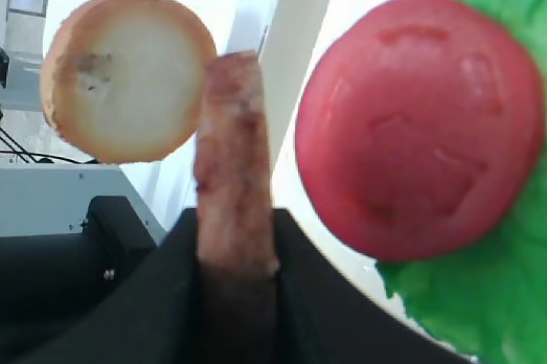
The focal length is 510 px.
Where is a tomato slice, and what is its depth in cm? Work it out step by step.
Location: (419, 120)
Endpoints: (351, 246), (483, 14)
Span in pixels = √((483 - 351)² + (246 - 14)²) = 267 px
True span ≈ 8.1 cm
Distance from the camera = focal length × true span / span in pixels = 510 × 8.1 / 267 = 15.5 cm
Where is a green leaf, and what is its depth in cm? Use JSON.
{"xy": [492, 298], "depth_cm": 14.2}
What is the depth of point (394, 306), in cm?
19.5
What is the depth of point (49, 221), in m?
0.897
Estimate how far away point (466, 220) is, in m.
0.142
